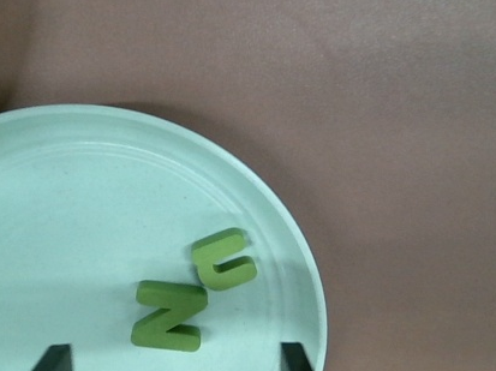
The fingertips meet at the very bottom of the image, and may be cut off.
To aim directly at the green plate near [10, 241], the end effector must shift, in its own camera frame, up.
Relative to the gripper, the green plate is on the left.
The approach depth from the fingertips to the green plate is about 4.5 centimeters.
